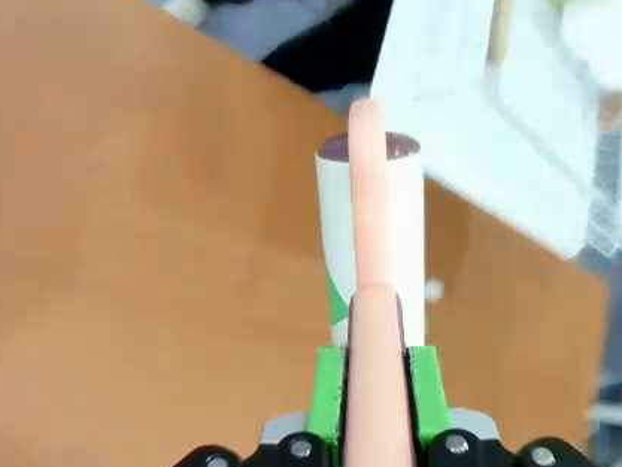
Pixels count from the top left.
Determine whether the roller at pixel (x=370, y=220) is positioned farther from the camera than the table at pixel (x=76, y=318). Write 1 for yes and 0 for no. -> 0
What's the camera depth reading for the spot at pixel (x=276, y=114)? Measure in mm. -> Around 550 mm
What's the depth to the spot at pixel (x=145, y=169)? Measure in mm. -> Around 467 mm
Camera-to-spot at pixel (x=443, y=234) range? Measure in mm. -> Around 696 mm
